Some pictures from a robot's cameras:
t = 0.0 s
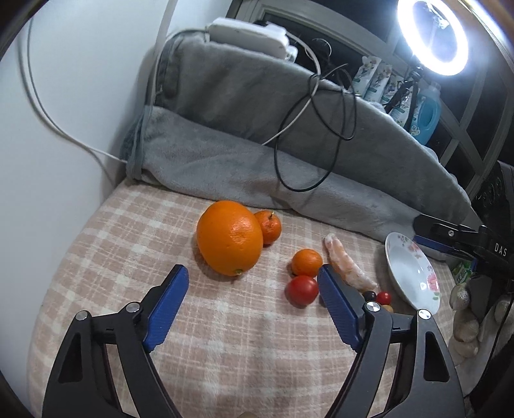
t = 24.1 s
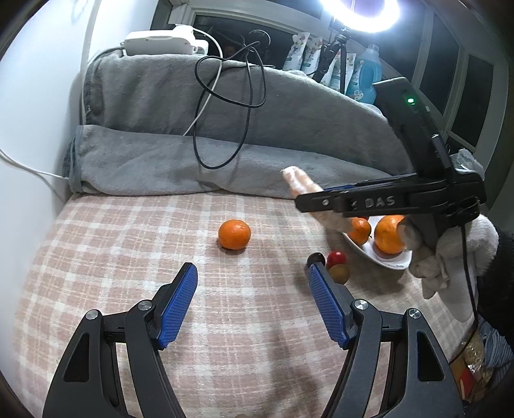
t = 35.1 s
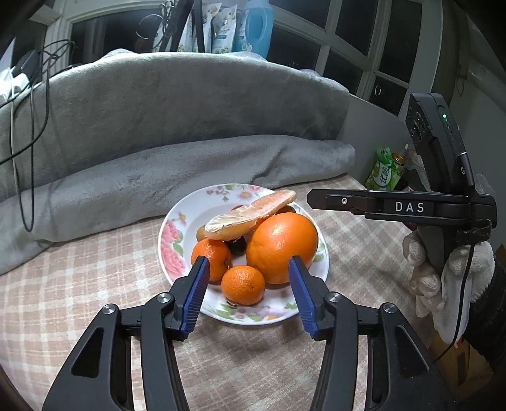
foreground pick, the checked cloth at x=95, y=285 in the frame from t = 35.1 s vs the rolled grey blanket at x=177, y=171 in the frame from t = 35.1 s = The checked cloth.
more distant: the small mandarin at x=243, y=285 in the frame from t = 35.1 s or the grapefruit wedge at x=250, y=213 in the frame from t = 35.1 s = The grapefruit wedge.
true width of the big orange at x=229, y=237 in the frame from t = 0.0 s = 7 centimetres.
